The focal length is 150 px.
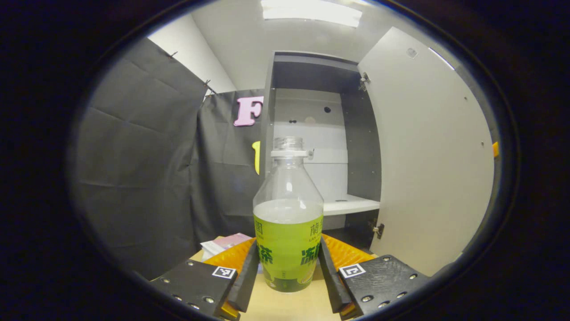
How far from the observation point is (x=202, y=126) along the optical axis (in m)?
0.733

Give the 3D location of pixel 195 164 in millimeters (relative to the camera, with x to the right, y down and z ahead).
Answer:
(-495, 13, 682)

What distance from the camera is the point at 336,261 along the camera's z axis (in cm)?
8.5

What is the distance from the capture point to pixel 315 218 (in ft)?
0.341

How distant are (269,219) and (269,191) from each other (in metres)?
0.026

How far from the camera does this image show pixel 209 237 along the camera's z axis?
1.879 ft

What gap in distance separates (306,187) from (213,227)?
70.5 centimetres

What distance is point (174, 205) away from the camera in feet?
1.923

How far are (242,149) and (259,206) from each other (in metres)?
0.654

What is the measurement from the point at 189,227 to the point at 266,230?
2.564 ft

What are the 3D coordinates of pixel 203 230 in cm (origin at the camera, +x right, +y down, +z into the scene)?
(-42.6, 40.5, 58.5)

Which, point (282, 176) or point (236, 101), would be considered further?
point (236, 101)

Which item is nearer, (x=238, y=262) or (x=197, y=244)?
(x=238, y=262)

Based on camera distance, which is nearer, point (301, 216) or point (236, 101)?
point (301, 216)

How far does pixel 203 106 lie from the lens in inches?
31.67

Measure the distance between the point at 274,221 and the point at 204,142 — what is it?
77.4 centimetres

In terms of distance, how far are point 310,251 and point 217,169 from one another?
686 millimetres

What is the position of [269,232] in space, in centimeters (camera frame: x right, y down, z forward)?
(-1.2, 6.4, 10.2)

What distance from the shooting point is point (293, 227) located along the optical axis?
98mm

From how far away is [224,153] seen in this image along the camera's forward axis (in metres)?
0.713

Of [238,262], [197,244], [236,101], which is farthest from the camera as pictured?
[236,101]

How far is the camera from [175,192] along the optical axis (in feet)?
1.980

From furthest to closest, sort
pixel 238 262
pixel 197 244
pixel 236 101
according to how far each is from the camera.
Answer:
pixel 236 101 → pixel 197 244 → pixel 238 262
